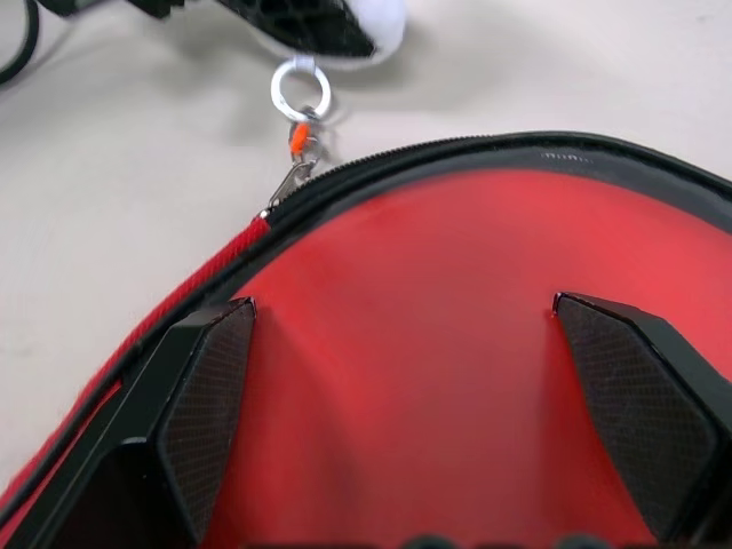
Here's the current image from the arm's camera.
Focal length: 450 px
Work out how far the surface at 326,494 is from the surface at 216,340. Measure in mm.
35
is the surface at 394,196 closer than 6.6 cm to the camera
No
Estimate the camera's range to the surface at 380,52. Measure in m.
0.160
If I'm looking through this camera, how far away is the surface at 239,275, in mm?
105
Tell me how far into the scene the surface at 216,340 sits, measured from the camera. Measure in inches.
3.1
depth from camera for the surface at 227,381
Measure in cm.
8.3
